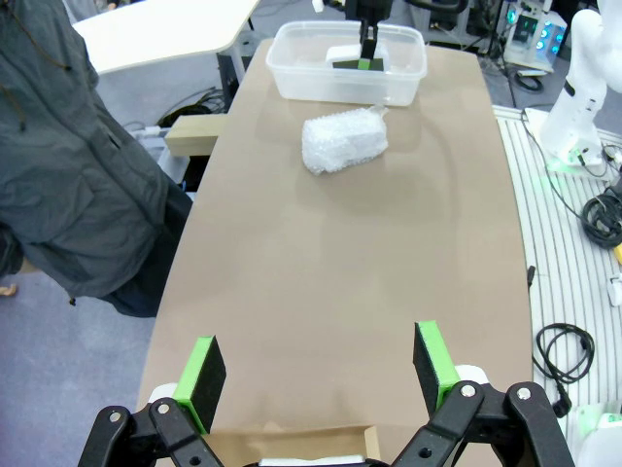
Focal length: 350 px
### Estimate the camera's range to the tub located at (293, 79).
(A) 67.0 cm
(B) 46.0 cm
(A)

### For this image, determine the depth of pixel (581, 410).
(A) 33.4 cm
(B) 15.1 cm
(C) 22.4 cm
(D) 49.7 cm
(D)

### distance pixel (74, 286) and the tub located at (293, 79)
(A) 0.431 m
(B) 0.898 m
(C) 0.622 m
(C)

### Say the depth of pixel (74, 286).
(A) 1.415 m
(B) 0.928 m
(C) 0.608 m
(C)

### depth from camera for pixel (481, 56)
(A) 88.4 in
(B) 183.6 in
(A)

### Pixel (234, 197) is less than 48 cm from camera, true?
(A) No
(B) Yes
(A)

